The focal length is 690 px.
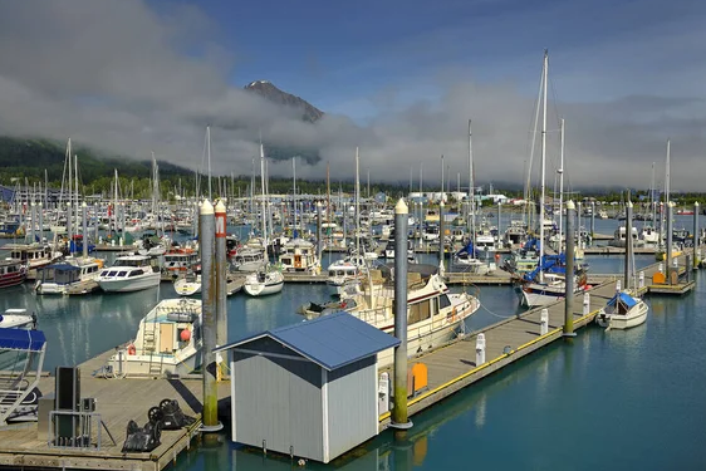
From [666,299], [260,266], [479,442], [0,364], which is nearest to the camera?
[479,442]

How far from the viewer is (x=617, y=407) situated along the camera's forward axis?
24923mm

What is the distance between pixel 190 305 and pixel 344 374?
14.6 metres

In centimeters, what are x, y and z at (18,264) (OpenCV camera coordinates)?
(-2919, 253, 6027)

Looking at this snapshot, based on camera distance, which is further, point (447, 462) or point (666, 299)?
point (666, 299)

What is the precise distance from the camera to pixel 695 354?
33.4 metres

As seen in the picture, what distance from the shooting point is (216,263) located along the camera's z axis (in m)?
22.1

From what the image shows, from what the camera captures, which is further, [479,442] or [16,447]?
[479,442]

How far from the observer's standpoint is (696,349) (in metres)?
34.5

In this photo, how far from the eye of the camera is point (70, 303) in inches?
1991

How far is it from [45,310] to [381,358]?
101 feet

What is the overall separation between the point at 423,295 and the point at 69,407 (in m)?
16.9

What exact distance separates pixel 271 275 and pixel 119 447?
35842mm

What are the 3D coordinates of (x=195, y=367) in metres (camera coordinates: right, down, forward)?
(-6.39, 5.35, 27.97)

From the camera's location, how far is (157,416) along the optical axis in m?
18.5

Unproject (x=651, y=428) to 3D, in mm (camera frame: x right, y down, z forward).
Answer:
(9758, 6329, 22453)

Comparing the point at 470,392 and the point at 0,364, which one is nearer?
the point at 470,392

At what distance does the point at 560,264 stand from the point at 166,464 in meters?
41.7

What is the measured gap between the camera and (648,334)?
124 feet

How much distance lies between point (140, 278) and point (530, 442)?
131 ft

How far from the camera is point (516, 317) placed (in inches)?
1429

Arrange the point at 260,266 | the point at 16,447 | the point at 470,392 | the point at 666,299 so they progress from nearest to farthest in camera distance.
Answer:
the point at 16,447 < the point at 470,392 < the point at 666,299 < the point at 260,266

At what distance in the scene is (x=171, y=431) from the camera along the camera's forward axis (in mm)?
18806
